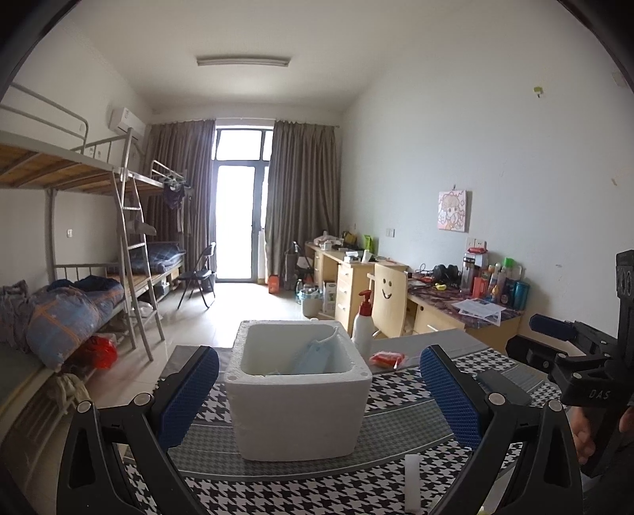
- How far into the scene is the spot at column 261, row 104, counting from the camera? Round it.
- Looks like 3.3 meters.
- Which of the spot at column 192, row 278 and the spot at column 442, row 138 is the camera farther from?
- The spot at column 192, row 278 is farther.
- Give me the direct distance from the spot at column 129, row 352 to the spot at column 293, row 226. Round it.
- Roughly 3.0 meters in a straight line.
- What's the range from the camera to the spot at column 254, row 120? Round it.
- Close to 3.3 meters.
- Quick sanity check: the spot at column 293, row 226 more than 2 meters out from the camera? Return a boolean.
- true
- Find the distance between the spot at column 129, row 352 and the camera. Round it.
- The spot at column 129, row 352 sits about 1.5 meters away.
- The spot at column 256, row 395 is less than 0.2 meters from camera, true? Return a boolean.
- false
